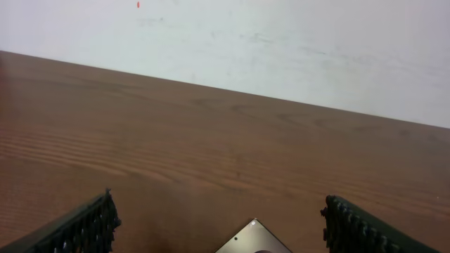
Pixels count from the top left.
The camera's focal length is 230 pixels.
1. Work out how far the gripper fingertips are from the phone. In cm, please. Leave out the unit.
18.3
